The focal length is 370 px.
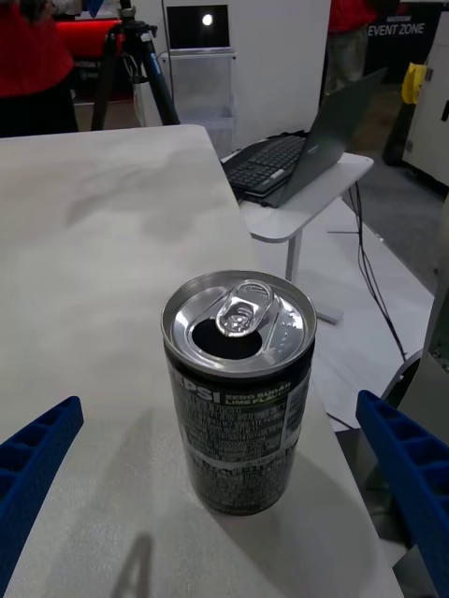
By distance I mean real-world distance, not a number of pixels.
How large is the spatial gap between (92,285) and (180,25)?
7.641ft

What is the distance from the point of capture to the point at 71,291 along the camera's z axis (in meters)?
0.312

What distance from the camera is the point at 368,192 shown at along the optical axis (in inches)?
95.36

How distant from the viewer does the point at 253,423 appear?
12.1 cm

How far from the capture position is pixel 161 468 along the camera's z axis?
0.620 ft

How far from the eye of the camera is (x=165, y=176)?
0.518 m

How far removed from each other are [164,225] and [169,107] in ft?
3.201

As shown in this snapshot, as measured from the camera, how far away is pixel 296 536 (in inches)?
6.37

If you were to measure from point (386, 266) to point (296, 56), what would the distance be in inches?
60.19

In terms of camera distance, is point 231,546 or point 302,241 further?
point 302,241

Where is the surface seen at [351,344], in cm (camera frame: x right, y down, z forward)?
(47.4, 16.1, 136.0)

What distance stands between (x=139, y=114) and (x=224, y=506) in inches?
108.91

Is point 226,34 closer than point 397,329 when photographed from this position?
No

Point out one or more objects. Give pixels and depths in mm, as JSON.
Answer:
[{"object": "black can", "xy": [239, 391], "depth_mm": 110}]

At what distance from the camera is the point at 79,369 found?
244 mm

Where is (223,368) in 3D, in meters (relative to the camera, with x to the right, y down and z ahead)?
(0.000, 0.020, 0.109)

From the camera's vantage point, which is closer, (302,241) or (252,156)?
(252,156)

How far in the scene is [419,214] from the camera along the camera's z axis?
6.988ft
